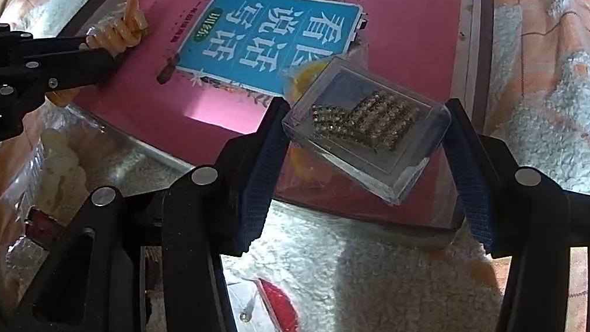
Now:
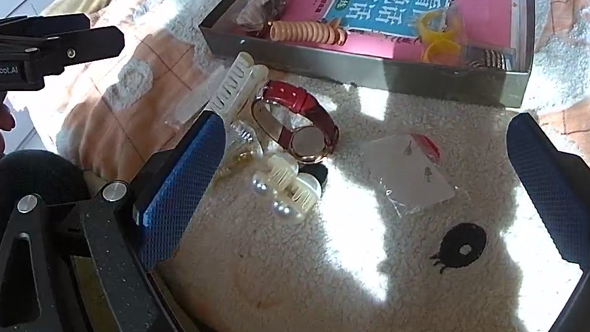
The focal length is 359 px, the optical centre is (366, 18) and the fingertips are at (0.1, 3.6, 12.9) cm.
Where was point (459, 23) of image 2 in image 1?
[363, 72]
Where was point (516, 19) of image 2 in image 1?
[461, 63]
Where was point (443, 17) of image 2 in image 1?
[334, 68]
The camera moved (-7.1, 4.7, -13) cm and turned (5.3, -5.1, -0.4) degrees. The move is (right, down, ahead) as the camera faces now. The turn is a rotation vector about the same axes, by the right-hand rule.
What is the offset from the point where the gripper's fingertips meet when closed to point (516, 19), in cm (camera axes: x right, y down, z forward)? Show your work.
In image 1: (461, 63)
Lens distortion: small
With the camera's turn undone = (461, 63) rotated by (-5.3, 5.1, 0.4) degrees = (498, 100)
Shift in y = 100 − 19 = 81 px
Pixels from centre = 100 − 18 = 82 px
Depth = (focal length × move down − pixels from centre × move ahead) ÷ shift = (359 × 4.7 − 82 × (-13)) ÷ 81 = (1687.3 − (-1066)) ÷ 81 = 2753.3 ÷ 81 = 34.0 cm
Right of the camera ≈ 15.2 cm
Down from the camera ≈ 0.1 cm
Offset = (right, down, depth) − fingertips = (15.2, 0.1, 34.0) − (0.1, 3.6, 12.9) = (15.1, -3.5, 21.1) cm
Between the fingers? no
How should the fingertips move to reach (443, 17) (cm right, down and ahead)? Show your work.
In image 1: (334, 68)
Lens distortion: small
With the camera's turn undone = (334, 68) rotated by (-5.3, 5.1, 0.4) degrees = (365, 102)
Shift in y = 102 − 17 = 85 px
Pixels from centre = 102 − 18 = 84 px
Depth = (focal length × move down − pixels from centre × move ahead) ÷ shift = (359 × 4.7 − 84 × (-13)) ÷ 85 = (1687.3 − (-1092)) ÷ 85 = 2779.3 ÷ 85 = 32.7 cm
Right of the camera ≈ 7.2 cm
Down from the camera ≈ -0.1 cm
Offset = (right, down, depth) − fingertips = (7.2, -0.1, 32.7) − (0.1, 3.6, 12.9) = (7.1, -3.7, 19.8) cm
Between the fingers? no
